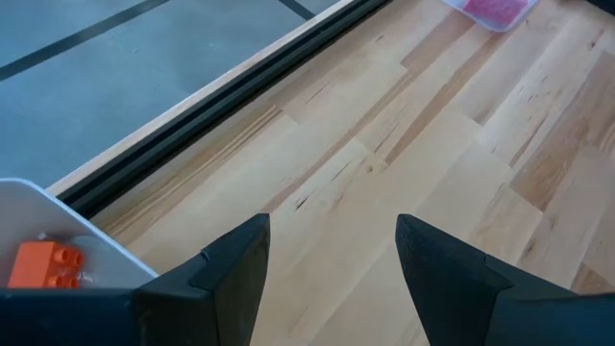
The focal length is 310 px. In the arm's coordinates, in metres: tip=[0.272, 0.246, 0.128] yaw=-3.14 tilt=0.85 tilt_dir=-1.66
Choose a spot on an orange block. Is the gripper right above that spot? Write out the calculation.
Orange block: at (48, 260)
Where the gripper would land: (305, 291)
Gap right in the picture ~ -0.167 m
Gap up in the picture ~ 0.010 m
Picture right, in the arm's axes = (cos(yaw), sin(yaw)) = (cos(-3.14), sin(-3.14)) = (-1.000, -0.002)
Picture up, in the arm's axes = (-sin(yaw), cos(yaw)) = (0.002, -1.000)
Move = gap right * picture right + gap up * picture up = -0.167 * (-1.000, -0.002) + 0.010 * (0.002, -1.000) = (0.167, -0.010) m
Target = tip + move = (0.272, 0.246) + (0.167, -0.010) = (0.439, 0.236) m
Distance to move = sqrt(0.167**2 + (-0.010)**2) = 0.167 m
Lined up (within 0.02 m)? 0.167 >= 0.02, so no
